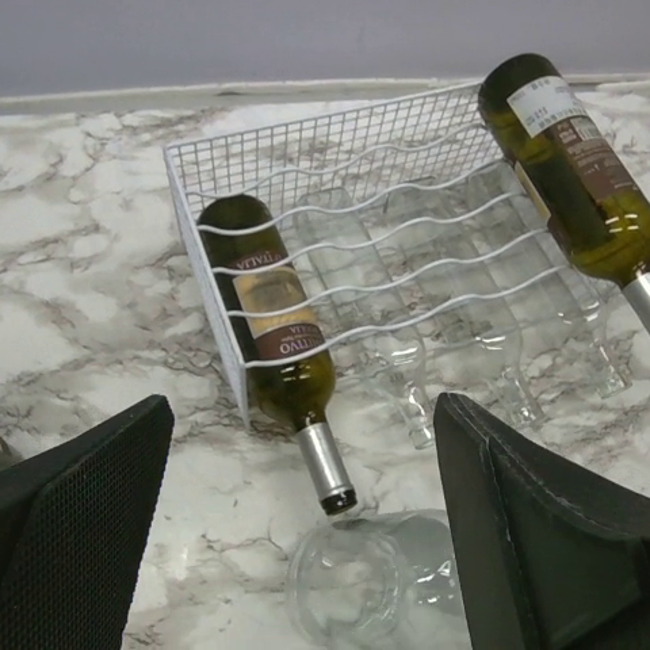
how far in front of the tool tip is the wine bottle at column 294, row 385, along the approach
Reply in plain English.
Measured along the approach axis, the fingertips are short of the wine bottle at column 294, row 385 by 19 cm.
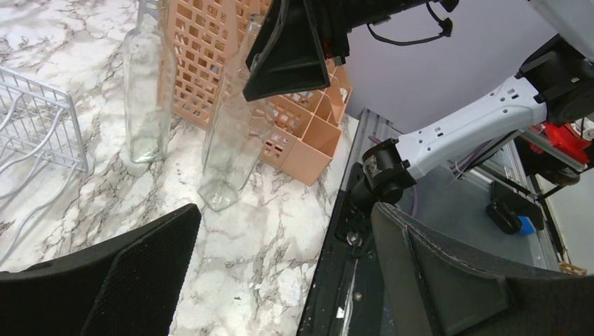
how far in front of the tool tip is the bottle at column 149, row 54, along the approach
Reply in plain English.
Measured along the approach axis, the fingertips are short of the bottle at column 149, row 54 by 23 cm.
